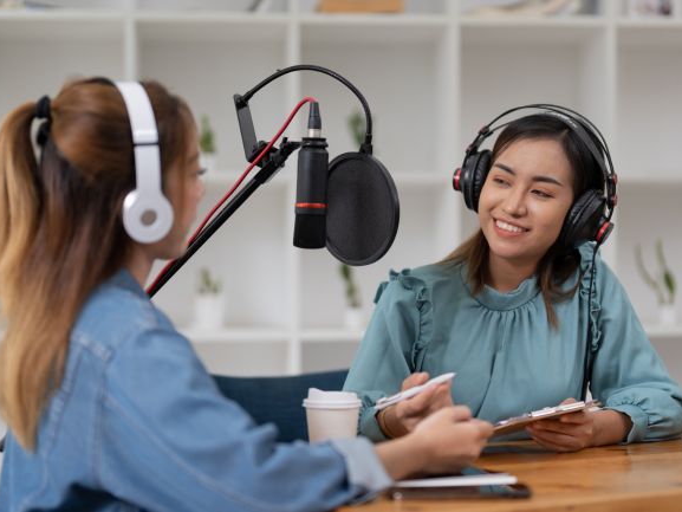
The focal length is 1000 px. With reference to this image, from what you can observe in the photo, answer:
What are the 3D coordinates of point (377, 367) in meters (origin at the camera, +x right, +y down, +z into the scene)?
(0.07, 0.20, 1.82)

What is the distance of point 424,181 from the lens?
3.05 m

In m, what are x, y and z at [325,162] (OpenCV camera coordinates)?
(-0.02, -0.14, 1.45)

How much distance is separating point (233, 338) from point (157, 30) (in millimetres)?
983

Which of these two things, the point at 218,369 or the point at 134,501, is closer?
the point at 134,501

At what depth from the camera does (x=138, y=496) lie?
3.67 feet

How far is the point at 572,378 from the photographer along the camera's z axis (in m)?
1.87

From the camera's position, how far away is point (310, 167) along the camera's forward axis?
4.70ft

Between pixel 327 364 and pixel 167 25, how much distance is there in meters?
1.21

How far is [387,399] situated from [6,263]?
0.63m

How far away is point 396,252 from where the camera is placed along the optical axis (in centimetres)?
334

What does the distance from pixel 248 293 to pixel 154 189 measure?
210 cm

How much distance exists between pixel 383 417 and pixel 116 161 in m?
0.64

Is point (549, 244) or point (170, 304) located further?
point (170, 304)

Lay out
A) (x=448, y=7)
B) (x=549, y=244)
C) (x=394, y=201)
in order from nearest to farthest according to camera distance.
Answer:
(x=394, y=201) → (x=549, y=244) → (x=448, y=7)

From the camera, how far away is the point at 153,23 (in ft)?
9.77

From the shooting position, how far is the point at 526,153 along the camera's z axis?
6.19ft

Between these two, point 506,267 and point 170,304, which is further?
point 170,304

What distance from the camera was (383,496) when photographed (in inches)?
49.3

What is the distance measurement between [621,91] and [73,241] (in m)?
2.66

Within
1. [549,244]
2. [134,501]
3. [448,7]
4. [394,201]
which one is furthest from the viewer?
[448,7]

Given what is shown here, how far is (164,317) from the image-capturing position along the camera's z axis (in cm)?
121

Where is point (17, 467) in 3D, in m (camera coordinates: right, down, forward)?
(-0.42, 0.27, 1.28)
